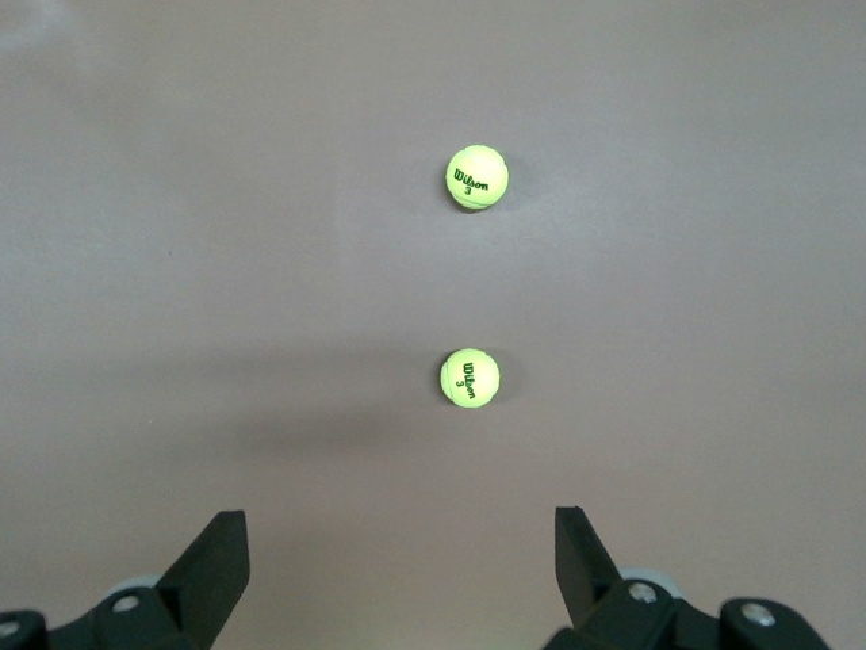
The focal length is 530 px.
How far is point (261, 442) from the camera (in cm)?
66.0
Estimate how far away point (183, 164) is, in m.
0.618
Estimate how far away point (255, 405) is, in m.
0.654
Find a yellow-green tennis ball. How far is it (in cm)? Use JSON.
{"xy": [476, 175], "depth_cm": 56.8}
